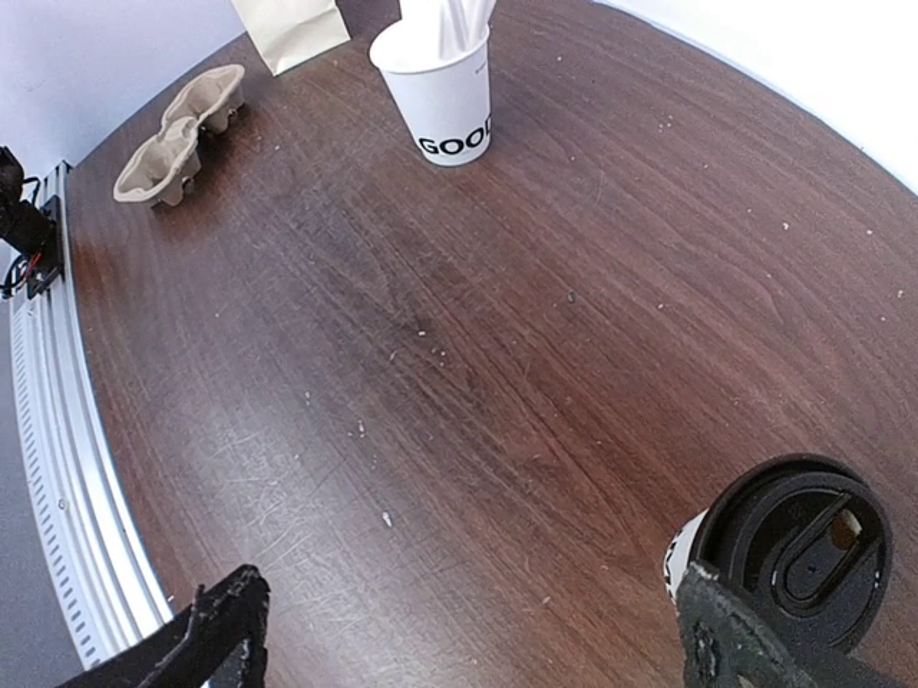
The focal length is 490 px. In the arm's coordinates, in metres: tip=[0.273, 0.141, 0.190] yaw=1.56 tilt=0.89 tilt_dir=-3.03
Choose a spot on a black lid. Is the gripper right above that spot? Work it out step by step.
Black lid: pixel (798, 533)
Going straight down, the gripper lands at: (522, 580)
Gap right in the image ≈ 0.105 m
Gap up in the image ≈ 0.005 m
Image right, in the arm's axes = (cos(yaw), sin(yaw)) = (cos(1.56), sin(1.56)) = (0.011, 1.000)
Image up, in the arm's axes = (-sin(yaw), cos(yaw)) = (-1.000, 0.011)
Move = gap right × image right + gap up × image up = 0.105 × (0.011, 1.000) + 0.005 × (-1.000, 0.011) = (-0.004, 0.105) m
Target = tip + move = (0.273, 0.141) + (-0.004, 0.105) = (0.269, 0.246) m
Distance to move = √((-0.004)² + 0.105²) = 0.105 m
Lined up (within 0.02 m)? 0.105 ≥ 0.02, so no
